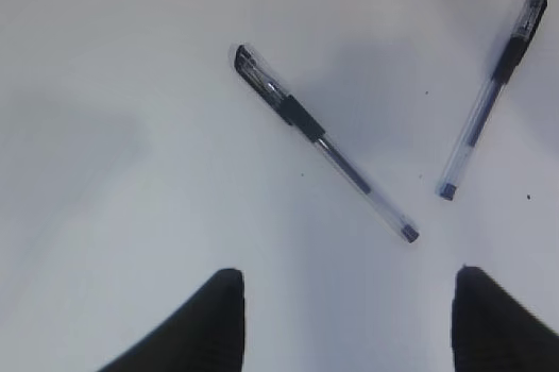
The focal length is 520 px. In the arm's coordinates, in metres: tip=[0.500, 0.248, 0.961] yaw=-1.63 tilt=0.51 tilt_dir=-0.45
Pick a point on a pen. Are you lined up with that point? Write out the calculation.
Pen: pixel (537, 1)
Going straight down, the gripper lands at: (278, 252)
Error right in the image: about 0.159 m
Error up in the image: about 0.160 m
Image right, in the arm's axes = (cos(yaw), sin(yaw)) = (cos(-1.63), sin(-1.63)) = (-0.059, -0.998)
Image up, in the arm's axes = (-sin(yaw), cos(yaw)) = (0.998, -0.059)
Move = error right * image right + error up * image up = 0.159 * (-0.059, -0.998) + 0.160 * (0.998, -0.059) = (0.150, -0.168) m
Goal = tip + move = (0.500, 0.248) + (0.150, -0.168) = (0.650, 0.080) m
Length of the move = sqrt(0.150^2 + (-0.168)^2) = 0.225 m
Lined up (within 0.02 m)? 0.225 >= 0.02, so no
